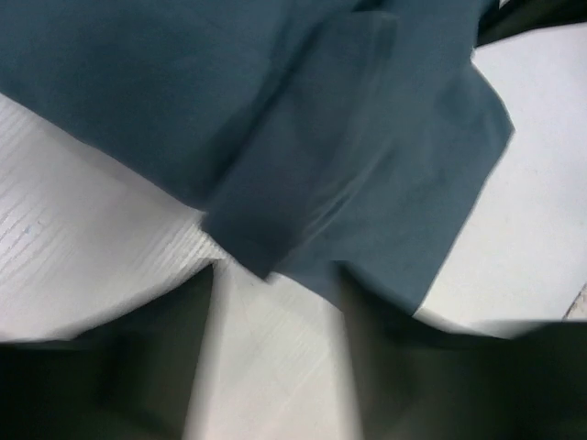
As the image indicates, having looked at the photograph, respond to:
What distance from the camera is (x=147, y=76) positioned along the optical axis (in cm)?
14.8

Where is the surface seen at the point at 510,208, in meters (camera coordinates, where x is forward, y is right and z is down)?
(0.335, 0.208, -0.016)

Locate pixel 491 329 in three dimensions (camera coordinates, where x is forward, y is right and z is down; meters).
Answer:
(0.377, 0.214, 0.110)

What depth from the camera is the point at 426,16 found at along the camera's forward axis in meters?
0.18

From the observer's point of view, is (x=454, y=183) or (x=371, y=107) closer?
(x=371, y=107)

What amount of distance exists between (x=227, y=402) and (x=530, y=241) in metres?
0.33

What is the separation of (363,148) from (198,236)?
10.0 centimetres

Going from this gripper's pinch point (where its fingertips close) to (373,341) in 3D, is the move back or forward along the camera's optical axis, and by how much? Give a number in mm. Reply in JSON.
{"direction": "back", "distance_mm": 62}

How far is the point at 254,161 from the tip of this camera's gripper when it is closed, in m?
0.05

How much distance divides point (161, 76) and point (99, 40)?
1.01 inches

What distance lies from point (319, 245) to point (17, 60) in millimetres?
155

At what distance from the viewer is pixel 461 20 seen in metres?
0.19

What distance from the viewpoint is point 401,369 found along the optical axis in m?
0.07

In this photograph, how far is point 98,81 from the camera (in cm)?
14.3

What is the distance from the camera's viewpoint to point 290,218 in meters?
0.17

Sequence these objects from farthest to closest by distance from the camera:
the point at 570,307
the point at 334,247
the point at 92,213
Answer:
the point at 570,307 → the point at 334,247 → the point at 92,213

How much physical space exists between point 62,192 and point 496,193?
0.33 meters

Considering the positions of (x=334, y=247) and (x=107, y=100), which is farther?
(x=334, y=247)

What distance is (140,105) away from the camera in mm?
149

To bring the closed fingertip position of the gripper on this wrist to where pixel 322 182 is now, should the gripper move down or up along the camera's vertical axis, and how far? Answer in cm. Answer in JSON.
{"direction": "up", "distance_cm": 3.7}

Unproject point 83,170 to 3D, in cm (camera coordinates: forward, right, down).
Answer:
(16.3, -9.5, -2.5)

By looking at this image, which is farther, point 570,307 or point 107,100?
point 570,307

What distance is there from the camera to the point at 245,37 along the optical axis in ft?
0.53

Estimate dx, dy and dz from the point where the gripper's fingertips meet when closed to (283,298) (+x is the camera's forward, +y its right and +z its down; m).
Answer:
(0.088, 0.001, 0.031)

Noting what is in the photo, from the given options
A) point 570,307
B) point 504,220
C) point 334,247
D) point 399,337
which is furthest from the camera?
point 570,307

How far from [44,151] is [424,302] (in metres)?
0.29

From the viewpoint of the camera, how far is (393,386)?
0.236 ft
